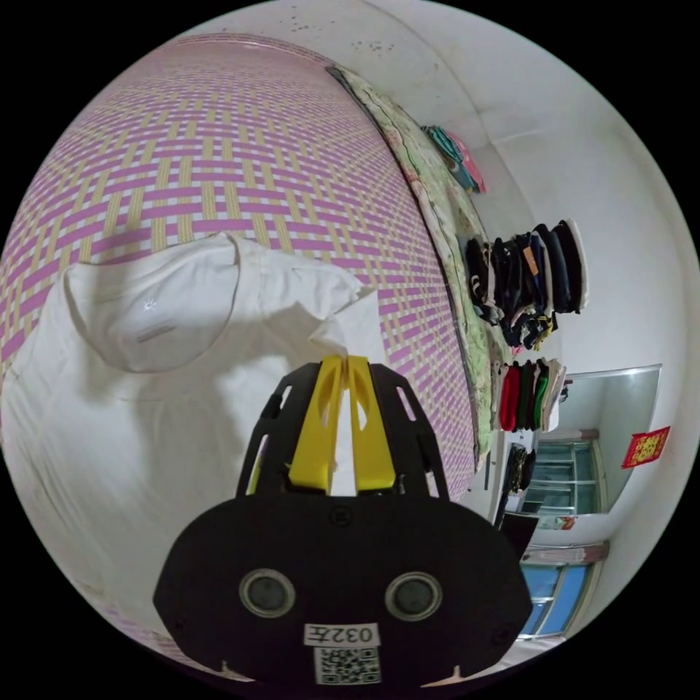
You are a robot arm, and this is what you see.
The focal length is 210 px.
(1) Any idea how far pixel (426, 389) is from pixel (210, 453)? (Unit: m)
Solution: 0.345
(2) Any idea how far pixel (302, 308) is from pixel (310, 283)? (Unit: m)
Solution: 0.033
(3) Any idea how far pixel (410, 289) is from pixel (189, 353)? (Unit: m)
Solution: 0.360
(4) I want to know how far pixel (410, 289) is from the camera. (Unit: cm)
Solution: 37.0
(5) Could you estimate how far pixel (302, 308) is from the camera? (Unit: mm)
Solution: 202
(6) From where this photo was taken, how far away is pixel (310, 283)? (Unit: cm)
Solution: 21.3
